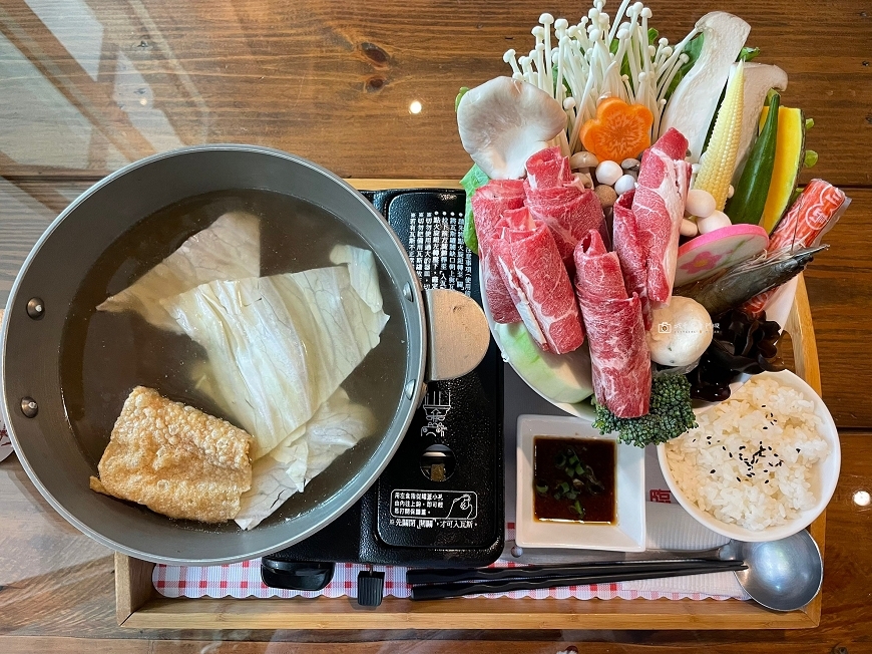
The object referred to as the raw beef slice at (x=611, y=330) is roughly 10 centimetres long.
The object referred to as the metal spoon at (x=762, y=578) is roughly 22 centimetres long.
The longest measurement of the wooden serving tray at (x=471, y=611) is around 48 centimetres.
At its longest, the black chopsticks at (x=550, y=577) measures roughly 23 centimetres.
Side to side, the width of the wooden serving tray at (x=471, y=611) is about 31 centimetres.
